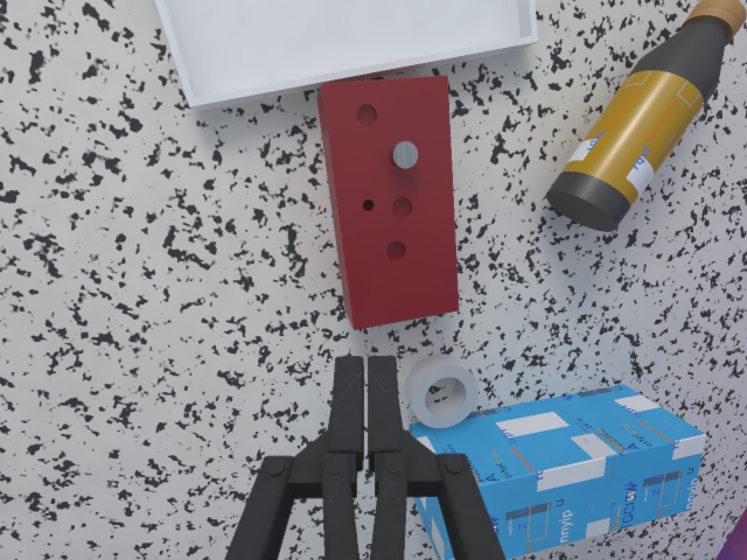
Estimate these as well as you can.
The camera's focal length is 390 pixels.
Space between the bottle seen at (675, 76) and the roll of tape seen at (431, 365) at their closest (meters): 0.133
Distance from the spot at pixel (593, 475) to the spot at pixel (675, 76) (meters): 0.255
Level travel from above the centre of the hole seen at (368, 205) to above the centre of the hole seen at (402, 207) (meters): 0.020
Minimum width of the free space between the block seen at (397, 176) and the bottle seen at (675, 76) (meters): 0.075
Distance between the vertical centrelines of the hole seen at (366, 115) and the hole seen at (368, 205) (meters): 0.048
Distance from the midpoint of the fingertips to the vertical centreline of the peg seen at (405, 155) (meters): 0.084
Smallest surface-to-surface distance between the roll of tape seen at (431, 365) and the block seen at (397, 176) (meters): 0.046
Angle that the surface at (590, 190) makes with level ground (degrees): 41
